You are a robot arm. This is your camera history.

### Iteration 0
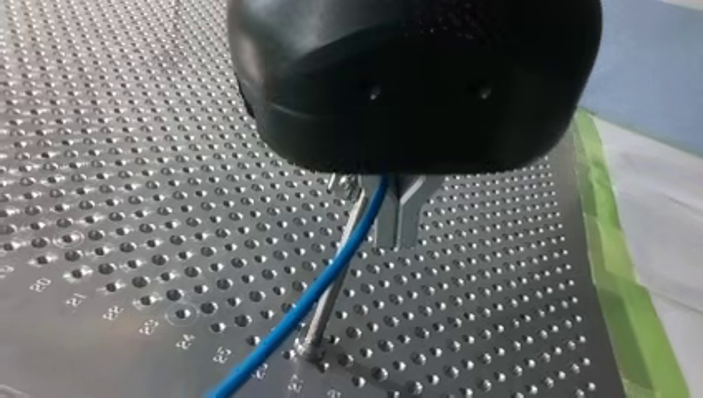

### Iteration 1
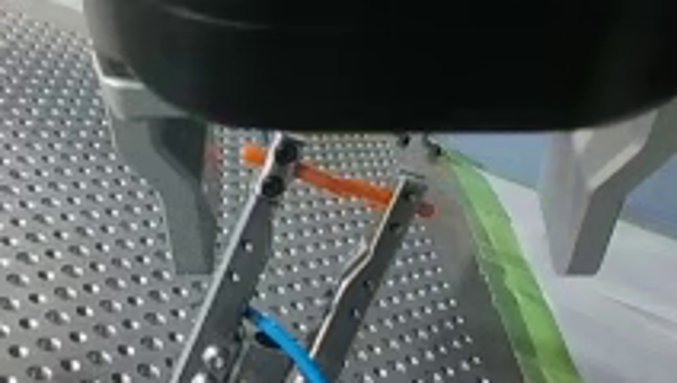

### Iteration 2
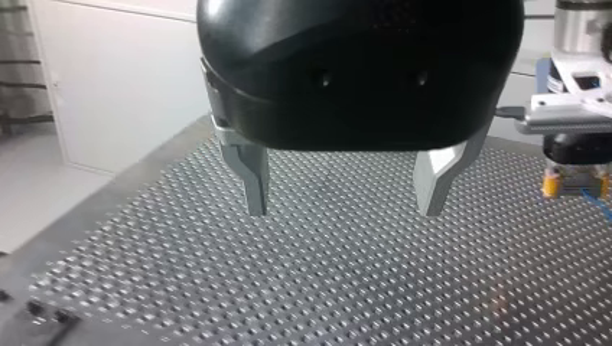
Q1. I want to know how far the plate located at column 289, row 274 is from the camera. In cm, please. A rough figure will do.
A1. 49 centimeters

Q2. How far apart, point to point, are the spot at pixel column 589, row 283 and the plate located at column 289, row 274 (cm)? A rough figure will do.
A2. 36 centimeters

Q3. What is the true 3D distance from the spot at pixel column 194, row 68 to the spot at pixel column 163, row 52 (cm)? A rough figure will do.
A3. 13 centimeters

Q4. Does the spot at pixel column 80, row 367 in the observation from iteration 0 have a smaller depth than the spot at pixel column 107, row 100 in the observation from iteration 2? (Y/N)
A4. Y

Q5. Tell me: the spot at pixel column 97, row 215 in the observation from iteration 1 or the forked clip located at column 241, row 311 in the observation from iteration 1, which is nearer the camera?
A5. The forked clip located at column 241, row 311 in the observation from iteration 1

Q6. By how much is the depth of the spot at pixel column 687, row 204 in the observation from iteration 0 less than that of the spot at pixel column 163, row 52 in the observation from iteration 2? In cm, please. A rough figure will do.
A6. 103 centimeters

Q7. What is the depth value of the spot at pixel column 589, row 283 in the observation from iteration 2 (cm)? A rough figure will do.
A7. 52 centimeters

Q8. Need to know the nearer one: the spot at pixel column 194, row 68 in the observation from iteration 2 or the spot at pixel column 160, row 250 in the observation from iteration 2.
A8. The spot at pixel column 160, row 250 in the observation from iteration 2

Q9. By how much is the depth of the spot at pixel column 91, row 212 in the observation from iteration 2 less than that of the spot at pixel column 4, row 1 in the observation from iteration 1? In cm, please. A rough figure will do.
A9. 19 centimeters

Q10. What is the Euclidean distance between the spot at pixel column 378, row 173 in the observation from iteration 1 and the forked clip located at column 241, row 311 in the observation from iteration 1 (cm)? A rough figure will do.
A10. 53 centimeters

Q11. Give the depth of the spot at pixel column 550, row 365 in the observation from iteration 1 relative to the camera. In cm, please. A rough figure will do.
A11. 54 centimeters

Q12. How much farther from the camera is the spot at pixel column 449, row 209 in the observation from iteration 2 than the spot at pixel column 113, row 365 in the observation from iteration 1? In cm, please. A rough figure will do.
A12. 26 centimeters

